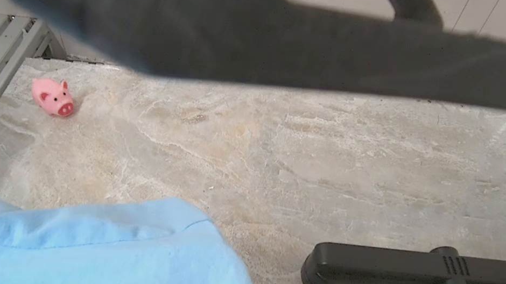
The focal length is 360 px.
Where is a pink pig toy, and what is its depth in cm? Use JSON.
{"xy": [53, 97], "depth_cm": 40.4}
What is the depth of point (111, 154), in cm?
38.8
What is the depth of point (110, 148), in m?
0.39
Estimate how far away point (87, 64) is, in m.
0.47
